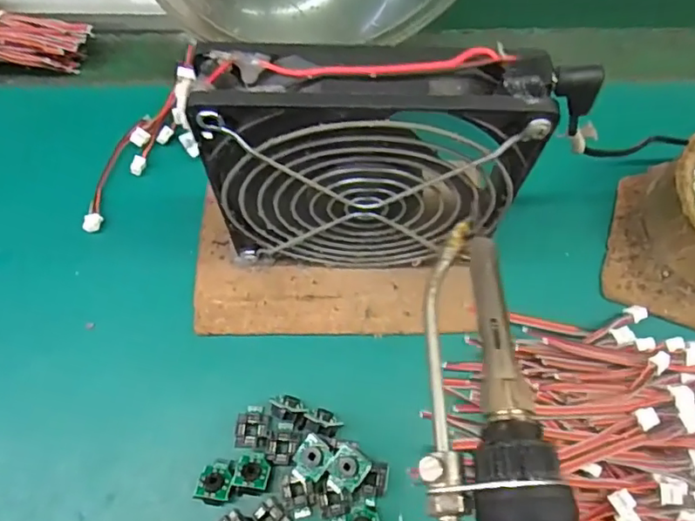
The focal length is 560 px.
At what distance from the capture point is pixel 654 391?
0.787 feet

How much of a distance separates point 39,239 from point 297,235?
14.3 cm

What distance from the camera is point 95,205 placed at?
294 millimetres

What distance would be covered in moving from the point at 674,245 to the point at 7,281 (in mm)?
329

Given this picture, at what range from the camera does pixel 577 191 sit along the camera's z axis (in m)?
0.316

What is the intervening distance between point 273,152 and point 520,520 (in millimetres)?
133

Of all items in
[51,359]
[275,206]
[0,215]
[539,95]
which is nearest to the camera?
[539,95]

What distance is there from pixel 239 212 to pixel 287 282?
61 mm

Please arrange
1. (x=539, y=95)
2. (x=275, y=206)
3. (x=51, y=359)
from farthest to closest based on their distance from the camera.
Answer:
(x=51, y=359), (x=275, y=206), (x=539, y=95)

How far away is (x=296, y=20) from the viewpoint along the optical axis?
313 mm

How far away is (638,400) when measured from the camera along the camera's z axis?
23.8cm

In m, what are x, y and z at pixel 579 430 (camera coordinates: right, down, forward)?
(0.096, 0.071, 0.234)

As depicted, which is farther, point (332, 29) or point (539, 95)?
point (332, 29)

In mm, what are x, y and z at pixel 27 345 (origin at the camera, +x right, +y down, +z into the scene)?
(-151, 40, 266)

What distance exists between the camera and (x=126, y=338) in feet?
0.880

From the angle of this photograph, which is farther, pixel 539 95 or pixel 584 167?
pixel 584 167

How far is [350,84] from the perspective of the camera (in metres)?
0.178

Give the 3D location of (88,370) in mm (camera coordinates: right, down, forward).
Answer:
(-121, 52, 263)

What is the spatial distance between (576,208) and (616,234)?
0.026 metres

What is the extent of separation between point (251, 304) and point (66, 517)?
4.66 inches

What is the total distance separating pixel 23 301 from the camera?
10.85 inches

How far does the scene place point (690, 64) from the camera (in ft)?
1.137
